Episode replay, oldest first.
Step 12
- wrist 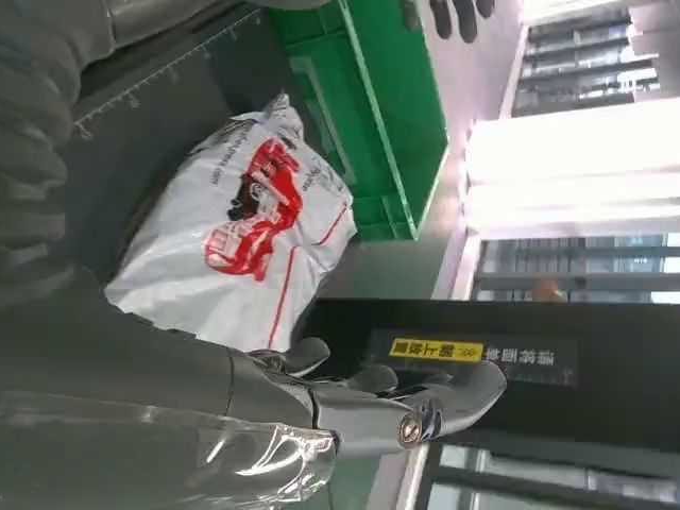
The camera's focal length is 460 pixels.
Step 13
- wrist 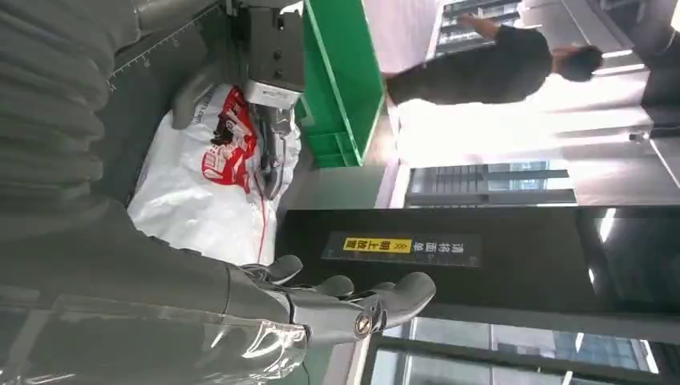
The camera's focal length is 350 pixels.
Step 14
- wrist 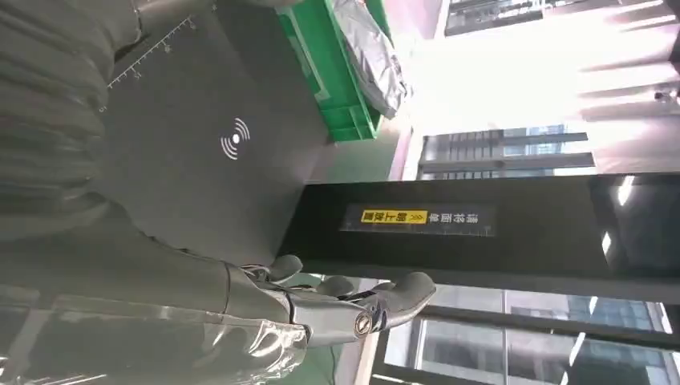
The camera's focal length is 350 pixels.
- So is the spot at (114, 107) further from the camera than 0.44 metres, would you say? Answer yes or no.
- No.
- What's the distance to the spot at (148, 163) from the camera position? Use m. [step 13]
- 0.286 metres.
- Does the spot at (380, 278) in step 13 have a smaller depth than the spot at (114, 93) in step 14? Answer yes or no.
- No.
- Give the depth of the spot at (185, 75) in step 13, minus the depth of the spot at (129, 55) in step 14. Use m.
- 0.060 metres.
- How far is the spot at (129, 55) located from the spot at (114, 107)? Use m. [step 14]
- 0.043 metres.
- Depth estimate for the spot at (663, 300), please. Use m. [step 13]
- 0.288 metres.
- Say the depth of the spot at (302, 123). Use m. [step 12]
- 0.464 metres.
